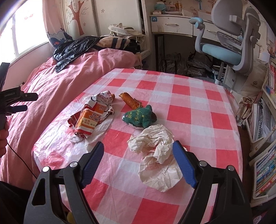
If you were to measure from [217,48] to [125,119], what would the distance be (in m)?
0.64

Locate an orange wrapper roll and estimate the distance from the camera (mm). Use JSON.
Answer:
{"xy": [130, 101], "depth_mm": 260}

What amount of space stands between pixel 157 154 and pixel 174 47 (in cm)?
157.7

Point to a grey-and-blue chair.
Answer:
(230, 42)

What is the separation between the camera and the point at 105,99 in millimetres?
259

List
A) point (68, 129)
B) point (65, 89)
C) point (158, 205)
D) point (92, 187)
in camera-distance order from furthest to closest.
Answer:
1. point (65, 89)
2. point (68, 129)
3. point (92, 187)
4. point (158, 205)

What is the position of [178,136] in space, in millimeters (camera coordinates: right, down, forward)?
(78, 47, 192)

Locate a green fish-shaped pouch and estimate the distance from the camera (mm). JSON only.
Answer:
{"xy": [140, 117], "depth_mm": 206}

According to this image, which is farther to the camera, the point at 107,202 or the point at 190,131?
the point at 190,131

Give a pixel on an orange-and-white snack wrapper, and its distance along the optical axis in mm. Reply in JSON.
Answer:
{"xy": [91, 119], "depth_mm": 222}

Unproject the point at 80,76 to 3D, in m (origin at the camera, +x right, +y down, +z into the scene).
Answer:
(-0.239, -0.147, 0.378)

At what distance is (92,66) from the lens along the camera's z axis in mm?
455

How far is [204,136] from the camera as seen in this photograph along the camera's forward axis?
0.589ft

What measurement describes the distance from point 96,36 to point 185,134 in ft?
4.59

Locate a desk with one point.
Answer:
[172, 25]

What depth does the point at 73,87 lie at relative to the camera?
0.35 m

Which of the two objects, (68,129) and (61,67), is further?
(61,67)

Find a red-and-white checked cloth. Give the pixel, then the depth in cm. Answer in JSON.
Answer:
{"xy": [190, 96], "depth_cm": 27.8}

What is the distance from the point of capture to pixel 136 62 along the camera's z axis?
651 mm

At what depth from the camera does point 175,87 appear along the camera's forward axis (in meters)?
0.32

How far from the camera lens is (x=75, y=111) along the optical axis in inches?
10.87

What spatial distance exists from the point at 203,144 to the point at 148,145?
110 millimetres

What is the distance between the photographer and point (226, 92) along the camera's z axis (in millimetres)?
278
